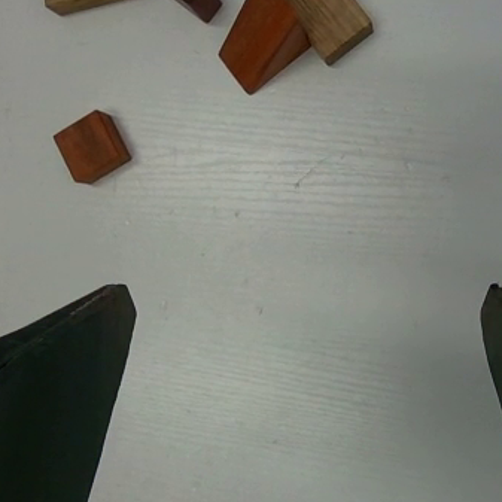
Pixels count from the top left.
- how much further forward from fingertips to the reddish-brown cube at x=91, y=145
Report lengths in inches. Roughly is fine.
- Around 6 in forward.
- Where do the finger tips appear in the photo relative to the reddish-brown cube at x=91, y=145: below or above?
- The finger tips appear below the reddish-brown cube at x=91, y=145 in the photo.
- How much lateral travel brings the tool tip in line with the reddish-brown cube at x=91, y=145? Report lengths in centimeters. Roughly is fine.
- It's 11 cm to the left.
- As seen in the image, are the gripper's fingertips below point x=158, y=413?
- No.
